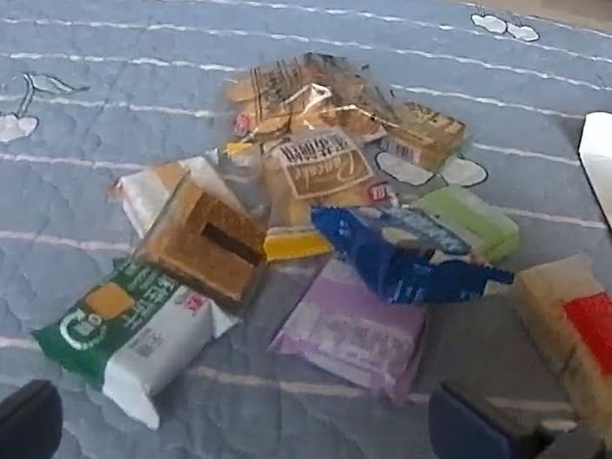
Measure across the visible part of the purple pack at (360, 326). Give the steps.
True size ≈ 5.4 cm
Edge pixels: (299, 301), (420, 351)
Size in the image = sqrt((420 - 299)^2 + (351 - 301)^2) = 131 px
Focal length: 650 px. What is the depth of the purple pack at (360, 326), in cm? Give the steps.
Distance = focal length * true size / size in the image = 650 * 5.4 / 131 = 26.8 cm
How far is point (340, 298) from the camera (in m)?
0.268
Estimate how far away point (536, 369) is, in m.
0.268
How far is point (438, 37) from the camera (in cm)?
53.7
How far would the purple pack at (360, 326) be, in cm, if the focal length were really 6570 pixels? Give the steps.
Distance = focal length * true size / size in the image = 6570 * 5.4 / 131 = 270.8 cm
